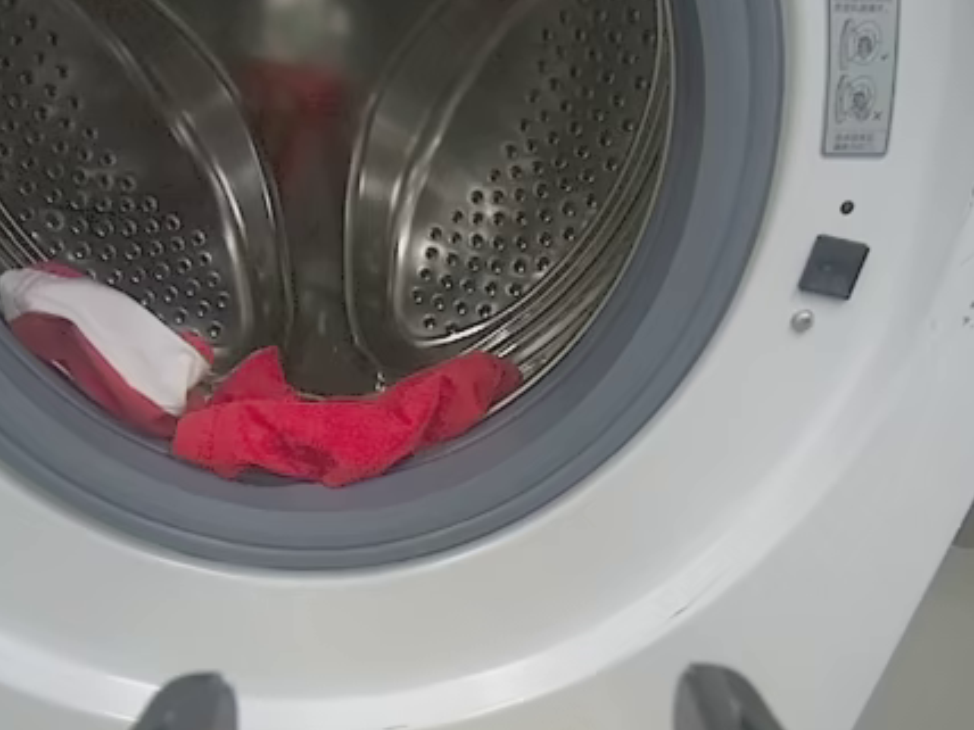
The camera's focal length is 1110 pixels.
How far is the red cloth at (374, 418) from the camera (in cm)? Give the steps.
Actual size: about 12.2 cm
Edge pixels: (190, 413), (477, 422)
Size in pixels = sqrt((477 - 190)^2 + (422 - 413)^2) = 287 px
Distance from the camera = focal length * actual size / size in pixels = 1110 * 12.2 / 287 = 47.2 cm
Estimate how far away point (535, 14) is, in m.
0.61
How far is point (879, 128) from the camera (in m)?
0.38
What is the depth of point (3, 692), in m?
0.45
